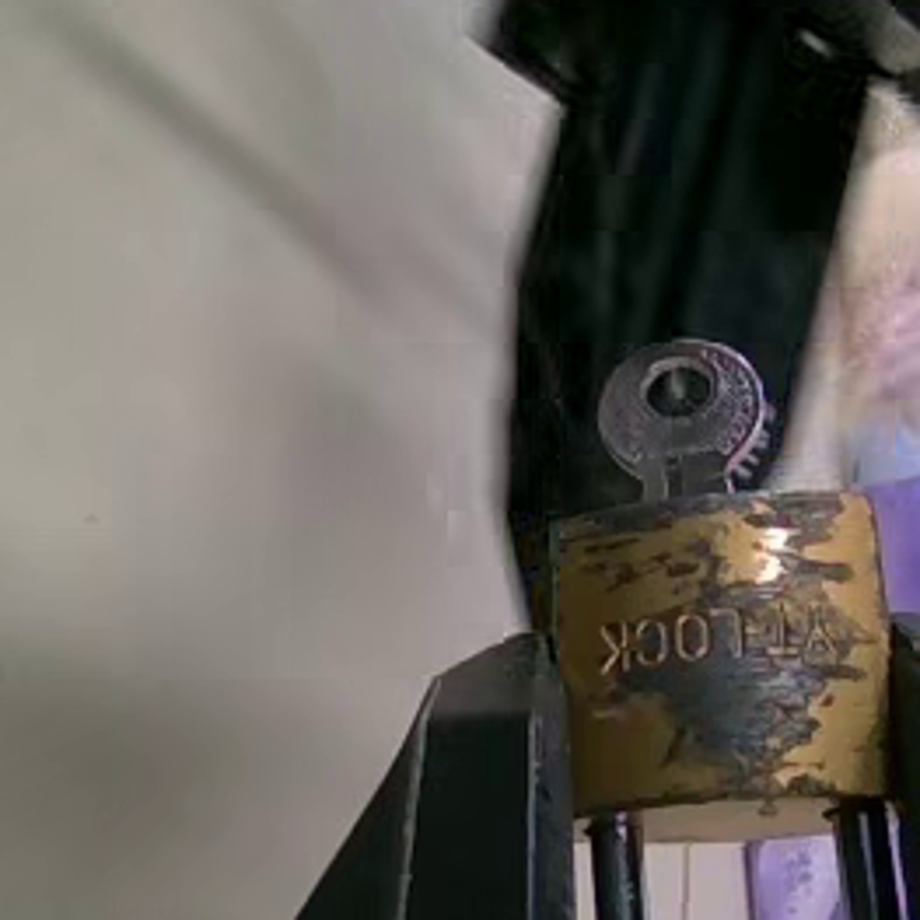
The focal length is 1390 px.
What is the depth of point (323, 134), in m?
0.26
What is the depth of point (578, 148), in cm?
12.9
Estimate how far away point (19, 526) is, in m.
0.18
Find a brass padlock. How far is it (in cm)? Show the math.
Pixel: (718, 620)
Opposite edges: (720, 494), (720, 841)
Span in pixels = 841 - 494 = 347 px
Physical span ≈ 2.5 cm
Distance = focal length · physical span / span in pixels = 1390 · 2.5 / 347 = 10.0 cm
